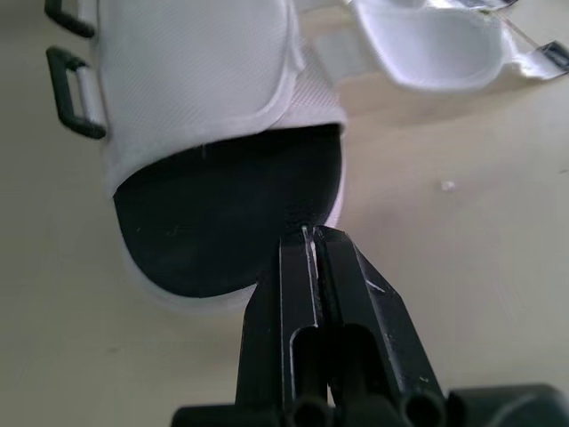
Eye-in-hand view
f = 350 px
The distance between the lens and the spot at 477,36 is 151 mm.
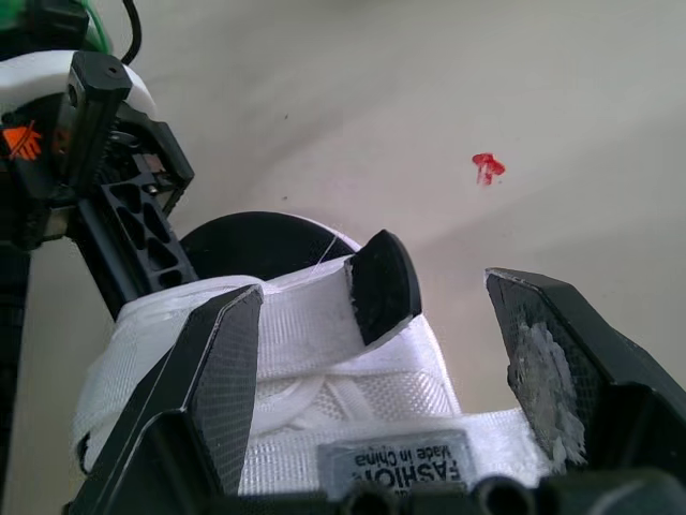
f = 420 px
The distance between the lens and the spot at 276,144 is 224 mm.
